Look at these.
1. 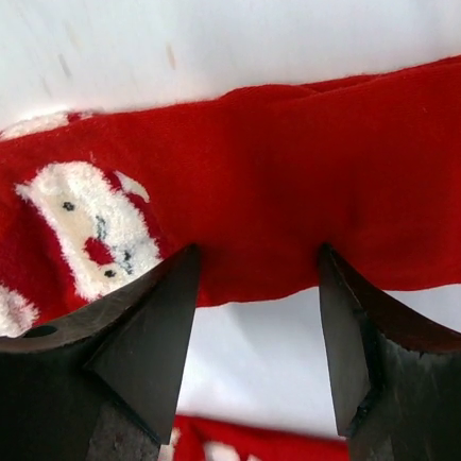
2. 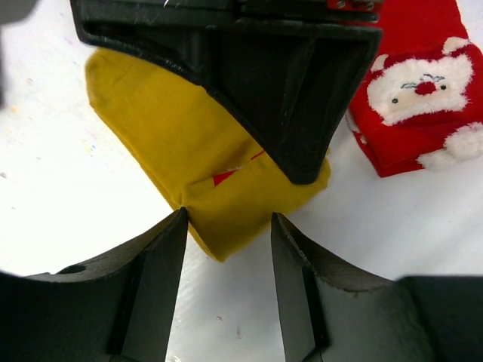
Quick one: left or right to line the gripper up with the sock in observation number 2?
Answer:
Right.
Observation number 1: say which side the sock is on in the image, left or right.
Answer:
Right.
